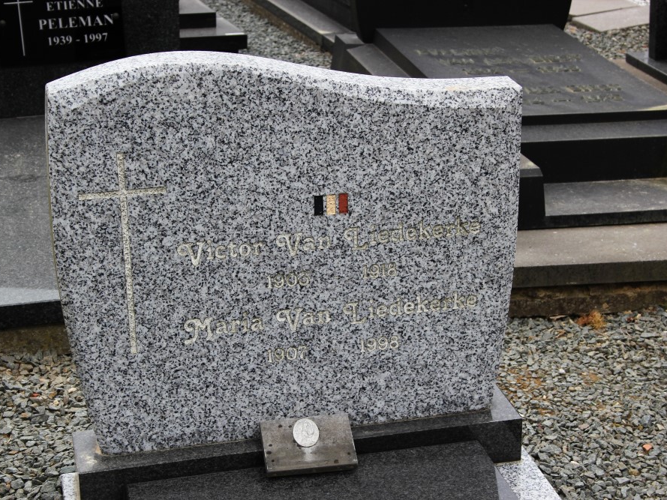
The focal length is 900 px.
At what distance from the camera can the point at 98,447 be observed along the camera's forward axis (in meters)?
2.60

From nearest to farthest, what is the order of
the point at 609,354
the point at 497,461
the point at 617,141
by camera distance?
the point at 497,461
the point at 609,354
the point at 617,141

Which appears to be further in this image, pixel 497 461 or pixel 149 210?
pixel 497 461

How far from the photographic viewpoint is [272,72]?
2290 mm

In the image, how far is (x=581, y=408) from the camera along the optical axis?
3455mm

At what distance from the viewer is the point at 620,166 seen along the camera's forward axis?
189 inches

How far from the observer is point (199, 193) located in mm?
2328

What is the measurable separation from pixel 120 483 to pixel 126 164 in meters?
0.94

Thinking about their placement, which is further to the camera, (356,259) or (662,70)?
(662,70)

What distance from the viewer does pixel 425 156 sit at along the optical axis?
246cm

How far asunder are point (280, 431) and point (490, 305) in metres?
0.73

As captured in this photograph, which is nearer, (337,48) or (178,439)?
(178,439)

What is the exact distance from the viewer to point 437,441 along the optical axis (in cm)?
279

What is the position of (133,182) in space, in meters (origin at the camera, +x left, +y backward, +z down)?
(0.51, -2.27, -0.17)

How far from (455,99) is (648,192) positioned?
258cm

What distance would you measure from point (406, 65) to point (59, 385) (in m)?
3.04

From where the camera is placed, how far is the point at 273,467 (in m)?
2.58

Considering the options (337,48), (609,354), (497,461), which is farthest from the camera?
(337,48)

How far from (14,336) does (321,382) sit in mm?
1550

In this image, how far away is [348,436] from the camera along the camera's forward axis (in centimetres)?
266

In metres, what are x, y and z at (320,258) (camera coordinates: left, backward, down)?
(0.04, -2.50, 0.02)

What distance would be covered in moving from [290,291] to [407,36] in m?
3.77

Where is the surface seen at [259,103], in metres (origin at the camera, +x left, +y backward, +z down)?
(0.19, -2.29, -0.38)
